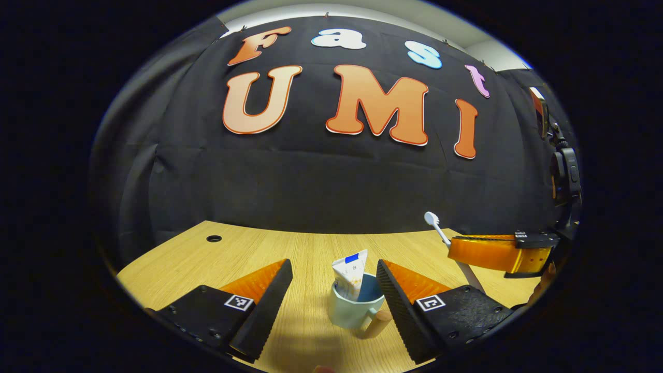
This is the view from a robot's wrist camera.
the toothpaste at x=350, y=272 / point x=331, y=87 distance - 62.3 centimeters.
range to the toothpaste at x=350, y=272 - 17.3 centimeters.
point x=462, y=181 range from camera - 58.5 centimeters.
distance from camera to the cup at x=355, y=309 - 17.0 centimeters.
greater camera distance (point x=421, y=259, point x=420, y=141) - Point x=420, y=141.
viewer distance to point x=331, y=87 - 49.1 centimeters.
